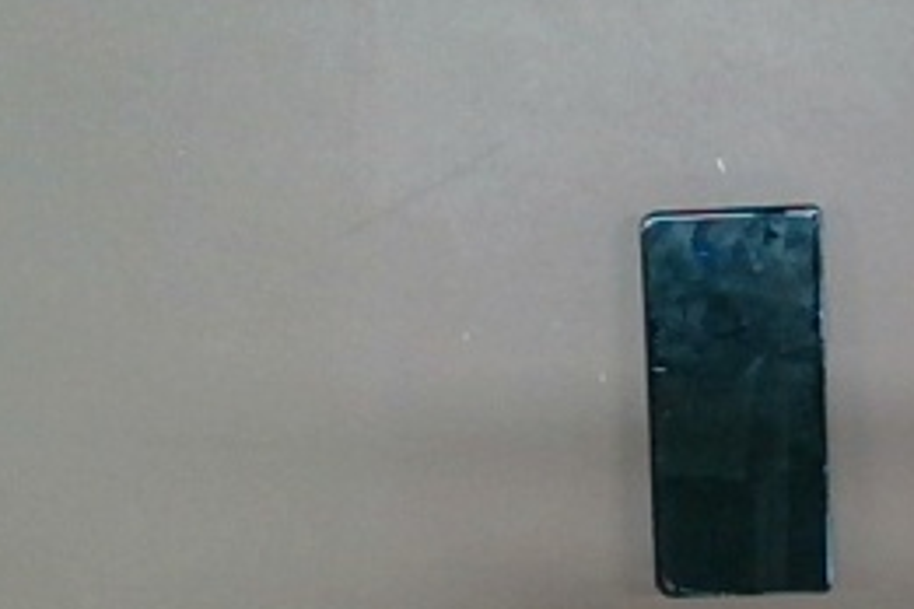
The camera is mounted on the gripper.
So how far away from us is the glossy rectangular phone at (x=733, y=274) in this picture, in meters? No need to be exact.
0.54 m
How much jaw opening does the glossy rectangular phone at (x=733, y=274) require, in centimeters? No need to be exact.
7 cm
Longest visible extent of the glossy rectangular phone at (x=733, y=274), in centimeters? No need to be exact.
15 cm
